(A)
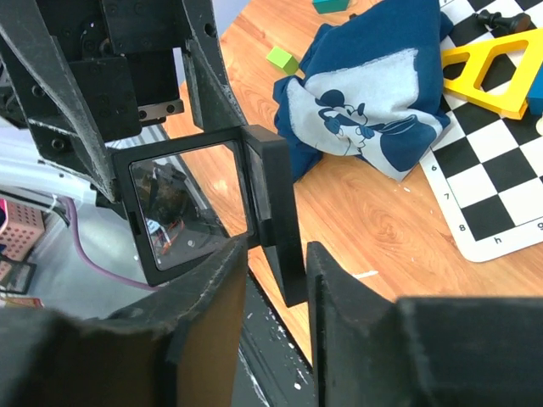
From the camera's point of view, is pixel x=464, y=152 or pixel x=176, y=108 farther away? pixel x=464, y=152
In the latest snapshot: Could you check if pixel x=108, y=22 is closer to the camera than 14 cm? nope
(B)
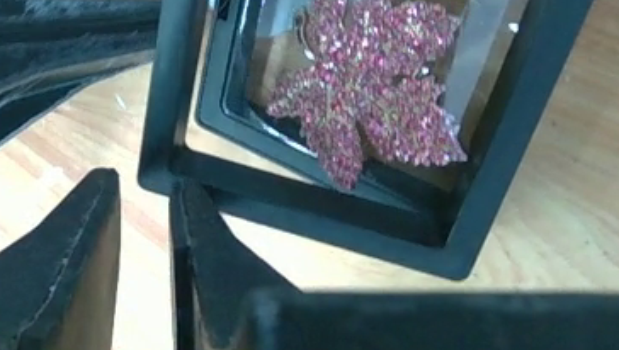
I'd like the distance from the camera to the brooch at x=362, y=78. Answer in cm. about 15 cm
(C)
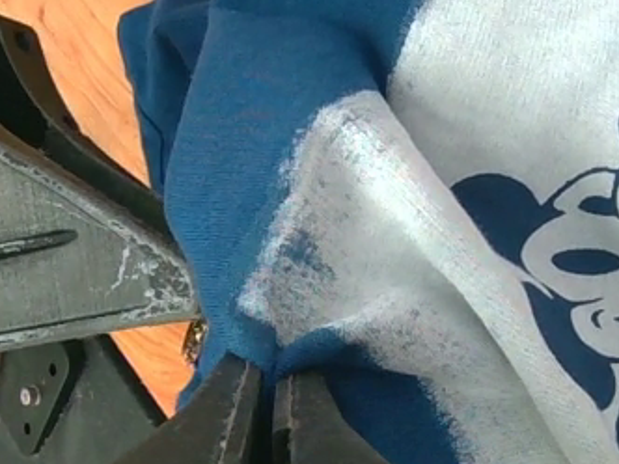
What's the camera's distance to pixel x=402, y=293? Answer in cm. about 14 cm
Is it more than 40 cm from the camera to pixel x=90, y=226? nope
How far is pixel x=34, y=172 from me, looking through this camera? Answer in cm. about 19 cm
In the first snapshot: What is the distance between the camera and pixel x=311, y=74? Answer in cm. about 45 cm
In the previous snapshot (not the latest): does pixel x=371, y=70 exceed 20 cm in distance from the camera nope
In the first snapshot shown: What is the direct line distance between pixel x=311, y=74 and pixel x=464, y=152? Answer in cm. about 20 cm
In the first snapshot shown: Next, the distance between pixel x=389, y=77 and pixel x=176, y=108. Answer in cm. about 24 cm
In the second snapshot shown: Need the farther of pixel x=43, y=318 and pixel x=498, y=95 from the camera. pixel x=498, y=95
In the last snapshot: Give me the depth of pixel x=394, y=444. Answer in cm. about 13 cm
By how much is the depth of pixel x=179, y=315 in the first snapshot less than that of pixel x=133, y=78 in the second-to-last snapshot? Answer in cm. 12 cm
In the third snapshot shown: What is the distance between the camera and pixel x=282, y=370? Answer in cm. about 13 cm
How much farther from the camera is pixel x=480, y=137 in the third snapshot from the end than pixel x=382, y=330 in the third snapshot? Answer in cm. 23 cm
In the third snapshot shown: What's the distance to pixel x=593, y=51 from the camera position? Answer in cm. about 16 cm
